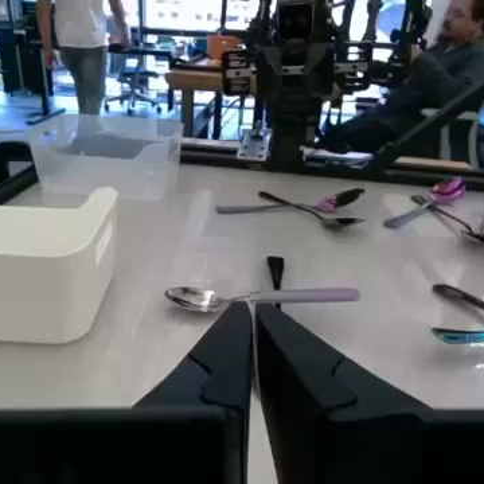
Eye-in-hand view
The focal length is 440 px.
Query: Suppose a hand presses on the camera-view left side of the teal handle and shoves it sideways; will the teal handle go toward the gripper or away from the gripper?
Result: away from the gripper
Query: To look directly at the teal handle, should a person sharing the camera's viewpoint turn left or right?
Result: right
